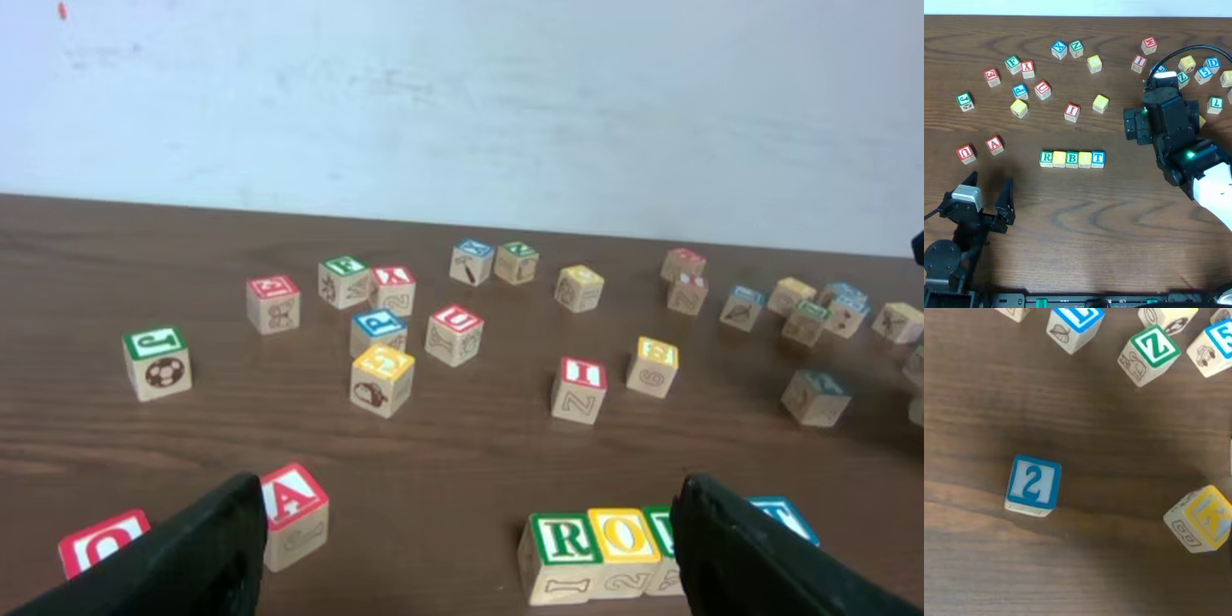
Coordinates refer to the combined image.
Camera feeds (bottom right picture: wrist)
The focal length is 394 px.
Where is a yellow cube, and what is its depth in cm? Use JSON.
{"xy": [1200, 516], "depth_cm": 24.3}
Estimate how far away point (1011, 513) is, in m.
0.262
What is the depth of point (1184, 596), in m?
0.253
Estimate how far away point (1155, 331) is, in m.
0.295
